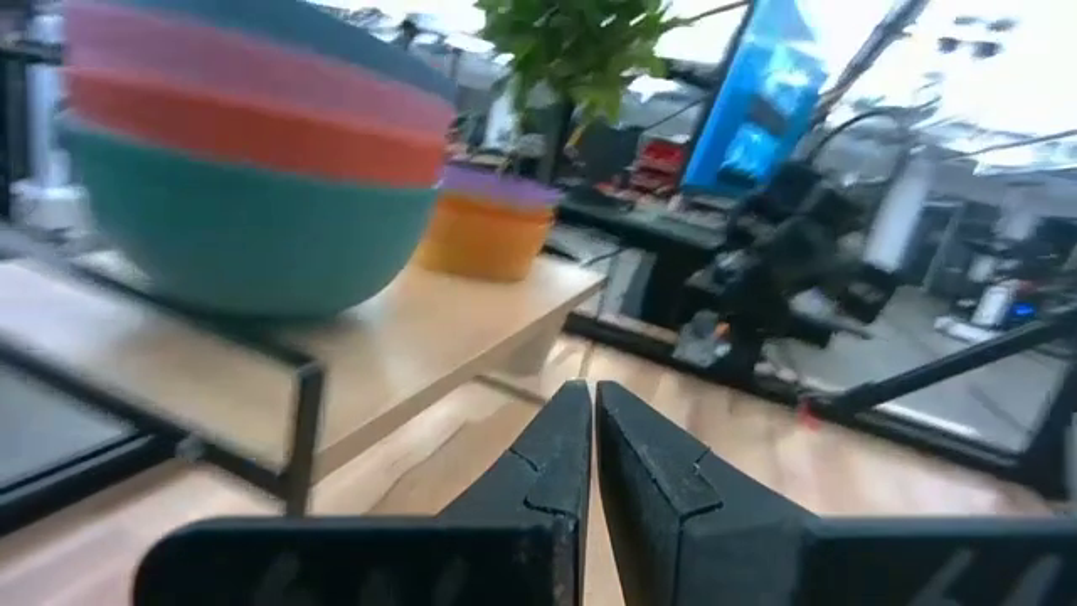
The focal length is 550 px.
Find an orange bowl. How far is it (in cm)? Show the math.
Position in the image: (229, 128)
Edge pixels: (245, 160), (257, 102)
Size in the image = sqrt((257 - 245)^2 + (160 - 102)^2) = 59 px
True size ≈ 1.9 cm
Depth = focal length * true size / size in the image = 550 * 1.9 / 59 = 17.7 cm
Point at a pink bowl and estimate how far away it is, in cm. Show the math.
Position in the image: (174, 51)
Edge pixels: (251, 99), (262, 43)
Size in the image = sqrt((262 - 251)^2 + (99 - 43)^2) = 57 px
True size ≈ 1.7 cm
Depth = focal length * true size / size in the image = 550 * 1.7 / 57 = 16.4 cm
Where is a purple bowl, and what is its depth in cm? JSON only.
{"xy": [510, 191], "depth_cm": 37.7}
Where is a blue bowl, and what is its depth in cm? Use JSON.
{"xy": [256, 243], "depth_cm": 18.8}
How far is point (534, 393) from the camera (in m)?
0.58
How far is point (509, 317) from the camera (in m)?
0.33
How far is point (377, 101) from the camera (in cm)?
19.0
